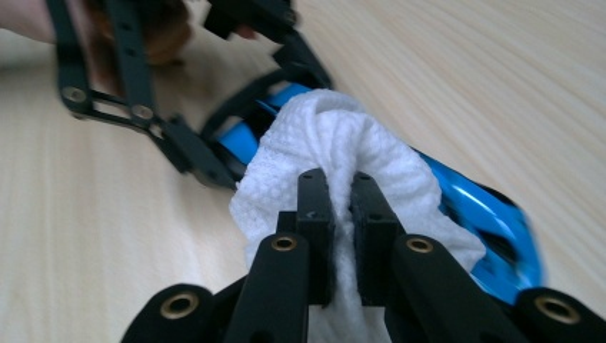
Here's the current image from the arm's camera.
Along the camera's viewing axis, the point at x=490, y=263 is 9 cm out.
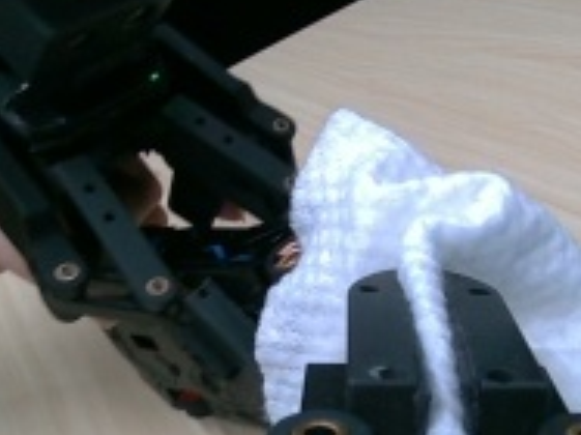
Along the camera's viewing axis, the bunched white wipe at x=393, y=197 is 12 cm out.
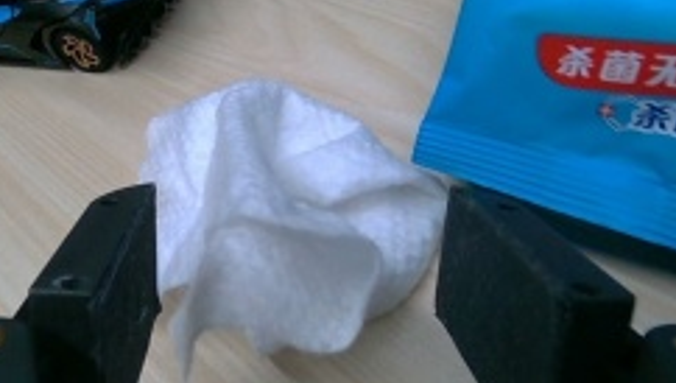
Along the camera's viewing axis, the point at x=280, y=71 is 21 cm out.
